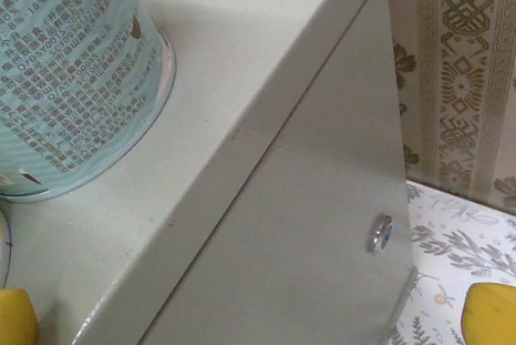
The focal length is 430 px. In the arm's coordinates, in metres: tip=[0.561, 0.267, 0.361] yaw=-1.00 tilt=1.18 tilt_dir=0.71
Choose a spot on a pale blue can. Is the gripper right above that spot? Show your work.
Pale blue can: at (31, 66)
Where the gripper would land: (248, 307)
Offset right in the image ≈ -0.033 m
Offset up in the image ≈ 0.040 m
Image right, in the arm's axes = (cos(yaw), sin(yaw)) = (cos(-1.00), sin(-1.00)) = (0.540, -0.841)
Image up, in the arm's axes = (-sin(yaw), cos(yaw)) = (0.841, 0.540)
Move = offset right · image right + offset up · image up = -0.033 · (0.540, -0.841) + 0.040 · (0.841, 0.540) = (0.016, 0.049) m
New position = tip + move = (0.561, 0.267) + (0.016, 0.049) = (0.577, 0.316) m
Length of the move = √(0.016² + 0.049²) = 0.052 m
Lined up (within 0.02 m)? 0.052 ≥ 0.02, so no
